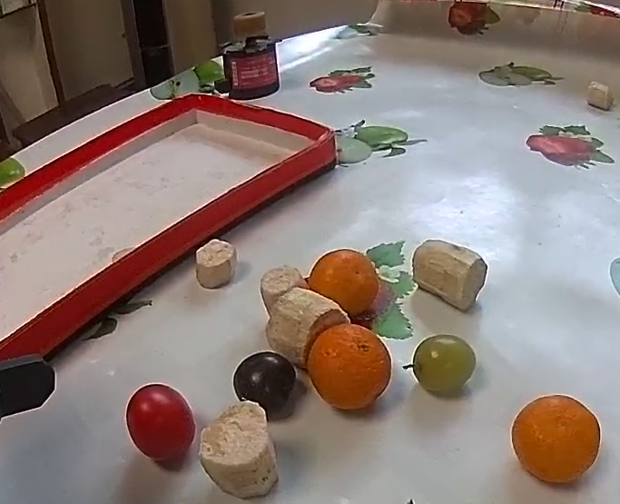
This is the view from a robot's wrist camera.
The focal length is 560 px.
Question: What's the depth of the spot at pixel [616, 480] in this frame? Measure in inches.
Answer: About 7.3 inches.

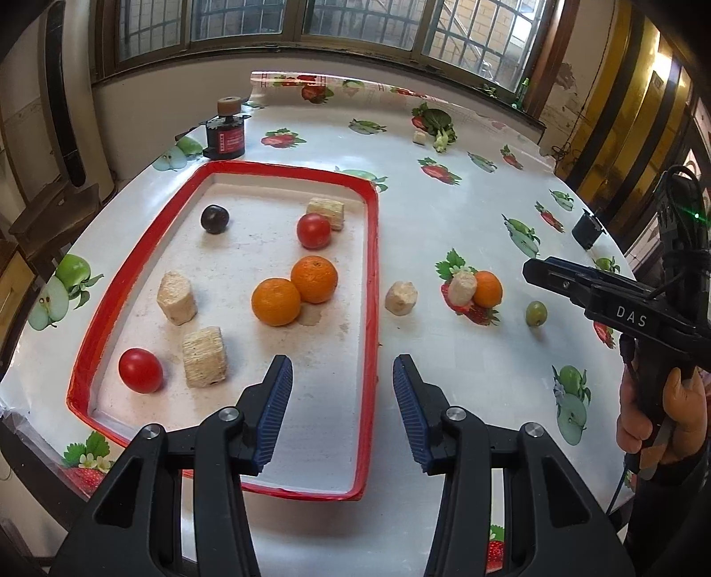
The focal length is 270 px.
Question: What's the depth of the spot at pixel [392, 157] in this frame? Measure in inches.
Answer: About 16.2 inches.

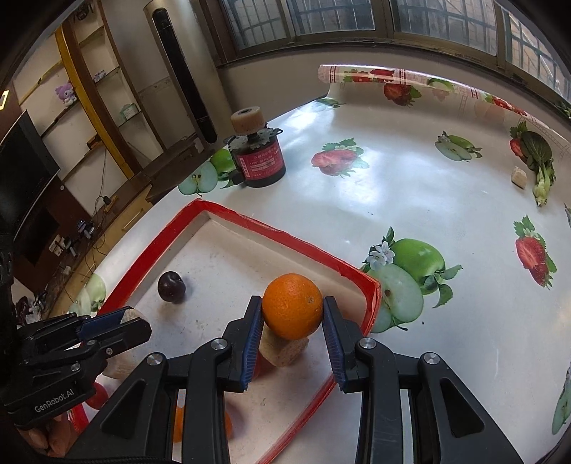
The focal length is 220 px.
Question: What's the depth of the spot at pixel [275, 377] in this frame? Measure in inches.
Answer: About 5.1 inches.

